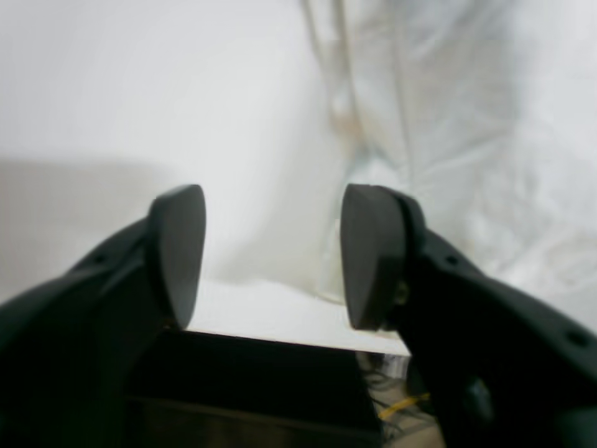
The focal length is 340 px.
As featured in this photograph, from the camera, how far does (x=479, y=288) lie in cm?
6.9

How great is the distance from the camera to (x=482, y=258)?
0.219m

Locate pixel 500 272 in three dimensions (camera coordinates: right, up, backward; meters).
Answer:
(0.129, -0.031, -0.222)

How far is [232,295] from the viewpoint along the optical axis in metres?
0.220

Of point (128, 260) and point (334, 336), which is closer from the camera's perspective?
point (128, 260)

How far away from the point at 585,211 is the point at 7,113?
360 mm

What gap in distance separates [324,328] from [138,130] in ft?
0.567

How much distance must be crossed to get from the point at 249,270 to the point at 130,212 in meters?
0.085

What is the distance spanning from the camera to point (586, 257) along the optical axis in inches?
8.78

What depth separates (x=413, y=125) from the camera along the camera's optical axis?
0.660 feet

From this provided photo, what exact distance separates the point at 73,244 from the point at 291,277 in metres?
0.146

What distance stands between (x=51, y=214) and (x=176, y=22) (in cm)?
14.4

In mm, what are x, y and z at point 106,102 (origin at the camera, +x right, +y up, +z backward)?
(-115, 73, -198)

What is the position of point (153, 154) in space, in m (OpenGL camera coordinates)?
(-0.090, 0.043, -0.206)

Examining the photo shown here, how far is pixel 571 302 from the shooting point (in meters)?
0.230

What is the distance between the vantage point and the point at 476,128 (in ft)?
0.663

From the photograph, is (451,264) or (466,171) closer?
(451,264)

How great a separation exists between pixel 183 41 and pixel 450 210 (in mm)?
190

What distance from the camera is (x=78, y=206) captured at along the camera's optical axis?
211 millimetres

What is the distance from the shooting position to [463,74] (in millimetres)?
194

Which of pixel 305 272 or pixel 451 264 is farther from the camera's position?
pixel 305 272
